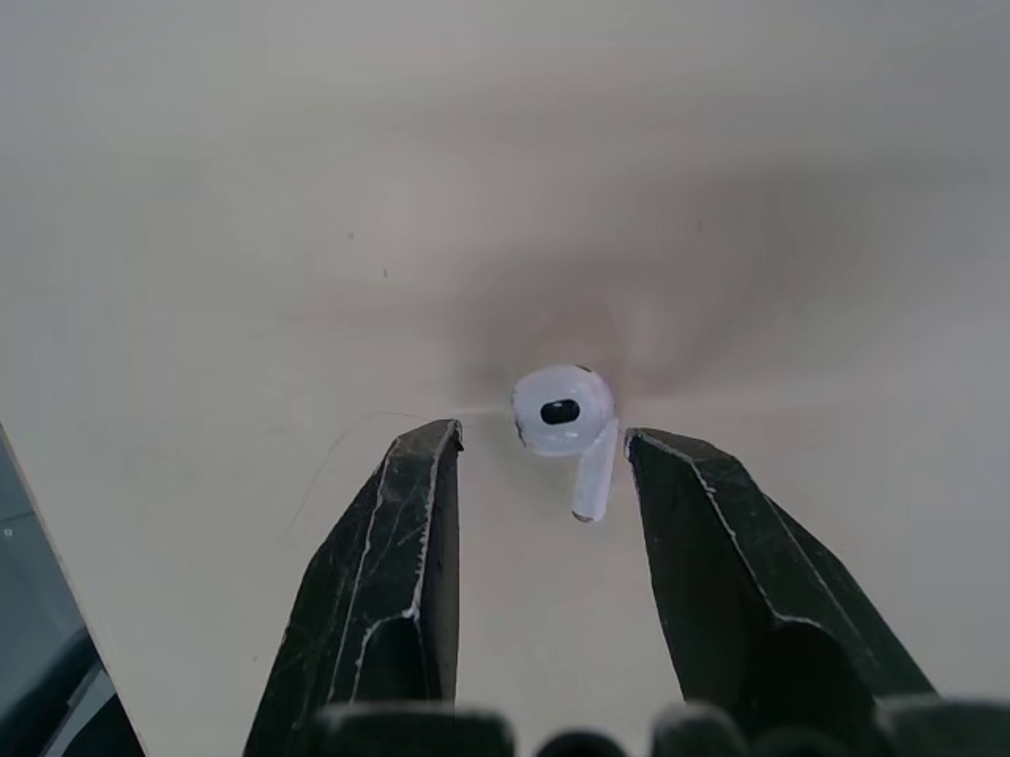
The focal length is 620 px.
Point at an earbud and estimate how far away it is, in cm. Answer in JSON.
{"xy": [562, 402], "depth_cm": 10.1}
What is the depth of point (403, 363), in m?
0.114
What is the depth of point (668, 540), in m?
0.083
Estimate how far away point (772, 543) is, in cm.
6.6
